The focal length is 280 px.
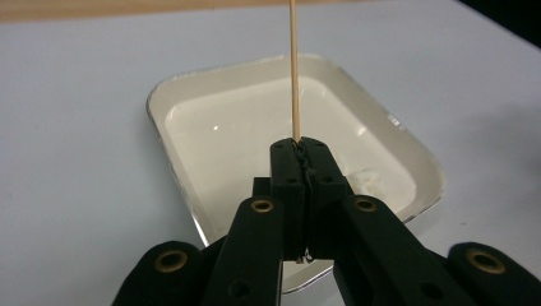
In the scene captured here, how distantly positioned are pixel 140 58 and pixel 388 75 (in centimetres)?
22.3

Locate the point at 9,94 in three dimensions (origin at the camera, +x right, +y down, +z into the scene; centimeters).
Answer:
(-16.9, -3.8, 17.8)

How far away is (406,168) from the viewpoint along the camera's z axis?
0.618 ft

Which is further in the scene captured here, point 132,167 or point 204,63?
point 204,63

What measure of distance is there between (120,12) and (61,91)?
0.512 feet

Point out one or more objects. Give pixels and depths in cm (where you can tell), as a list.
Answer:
- white rectangular tray (192, 137): 17.9 cm
- thin wooden skewer (294, 64)

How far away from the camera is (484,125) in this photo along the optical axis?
242 millimetres

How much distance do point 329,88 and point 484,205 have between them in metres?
0.14

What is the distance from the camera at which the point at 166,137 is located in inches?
6.68

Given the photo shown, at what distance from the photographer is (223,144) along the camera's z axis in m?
0.18

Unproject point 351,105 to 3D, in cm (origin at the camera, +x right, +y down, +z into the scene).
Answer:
(6.4, -3.8, 21.8)

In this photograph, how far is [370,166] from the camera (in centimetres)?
18.9

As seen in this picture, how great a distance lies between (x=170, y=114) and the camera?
0.613 ft

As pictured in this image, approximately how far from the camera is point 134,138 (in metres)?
0.17

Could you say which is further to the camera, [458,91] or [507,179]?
[458,91]

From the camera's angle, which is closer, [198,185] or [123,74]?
[198,185]

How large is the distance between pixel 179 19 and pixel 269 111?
0.483ft

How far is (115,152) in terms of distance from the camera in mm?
165
